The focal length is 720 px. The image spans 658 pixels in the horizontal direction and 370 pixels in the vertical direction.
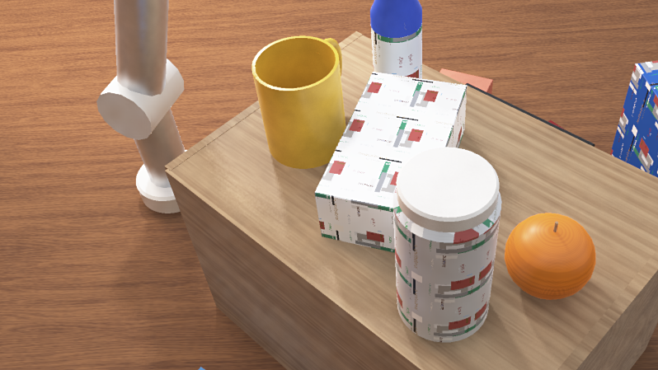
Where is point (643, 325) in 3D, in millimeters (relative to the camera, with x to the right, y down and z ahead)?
(308, 137, 705)

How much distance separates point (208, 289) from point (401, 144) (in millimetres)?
413

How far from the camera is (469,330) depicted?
55.8 cm

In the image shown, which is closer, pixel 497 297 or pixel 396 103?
pixel 497 297

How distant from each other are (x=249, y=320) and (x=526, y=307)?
1.205ft

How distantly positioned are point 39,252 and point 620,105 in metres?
0.891

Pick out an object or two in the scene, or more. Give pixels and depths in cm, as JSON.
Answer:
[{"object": "box", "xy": [380, 152], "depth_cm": 63.5}, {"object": "jar", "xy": [445, 241], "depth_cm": 47.0}, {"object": "mug", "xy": [305, 110], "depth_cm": 66.0}]

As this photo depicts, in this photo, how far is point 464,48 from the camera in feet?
4.050

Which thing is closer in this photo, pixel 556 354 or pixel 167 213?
pixel 556 354

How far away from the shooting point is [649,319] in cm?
71.6

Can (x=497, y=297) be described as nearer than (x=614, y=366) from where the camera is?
Yes

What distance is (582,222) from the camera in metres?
0.638

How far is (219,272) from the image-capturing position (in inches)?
31.91

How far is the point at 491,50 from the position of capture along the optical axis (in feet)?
4.011

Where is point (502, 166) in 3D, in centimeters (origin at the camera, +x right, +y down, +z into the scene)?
(16.7, -1.8, 69.3)

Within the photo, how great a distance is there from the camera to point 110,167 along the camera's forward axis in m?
1.116

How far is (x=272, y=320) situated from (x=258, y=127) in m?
0.208

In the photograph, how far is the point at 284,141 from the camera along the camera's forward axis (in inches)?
27.31
